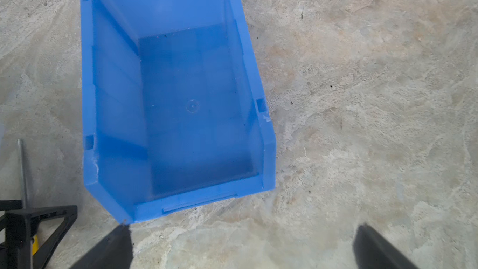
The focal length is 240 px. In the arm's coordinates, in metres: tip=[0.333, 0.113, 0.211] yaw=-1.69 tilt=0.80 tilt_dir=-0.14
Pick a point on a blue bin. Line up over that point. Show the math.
Blue bin: pixel (178, 129)
Where the gripper would land: (239, 205)
Offset right in the picture ~ -0.079 m
Offset up in the picture ~ 0.086 m
Picture right, in the arm's axes = (cos(yaw), sin(yaw)) = (cos(-1.69), sin(-1.69)) = (-0.119, -0.993)
Picture up, in the arm's axes = (-sin(yaw), cos(yaw)) = (0.993, -0.119)
Move = offset right * picture right + offset up * picture up = -0.079 * (-0.119, -0.993) + 0.086 * (0.993, -0.119) = (0.095, 0.068) m
Target = tip + move = (0.333, 0.113) + (0.095, 0.068) = (0.428, 0.181) m
Distance to move = sqrt(0.095**2 + 0.068**2) = 0.117 m
Lined up already (within 0.02 m)? 0.117 >= 0.02, so no
